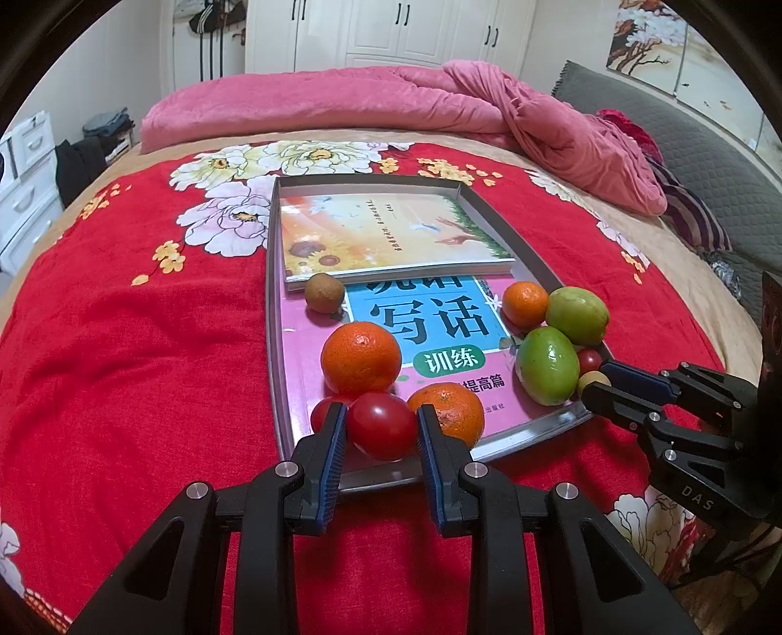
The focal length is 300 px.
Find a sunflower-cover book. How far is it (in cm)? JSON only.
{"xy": [386, 235], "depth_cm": 25.8}
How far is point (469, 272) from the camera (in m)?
0.25
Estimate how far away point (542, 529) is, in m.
0.06
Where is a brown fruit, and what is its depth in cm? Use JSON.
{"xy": [323, 293], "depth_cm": 18.6}
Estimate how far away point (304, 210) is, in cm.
26.8
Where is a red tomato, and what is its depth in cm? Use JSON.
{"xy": [382, 433], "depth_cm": 10.6}
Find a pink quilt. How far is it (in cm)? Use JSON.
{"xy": [391, 98], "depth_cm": 53.2}
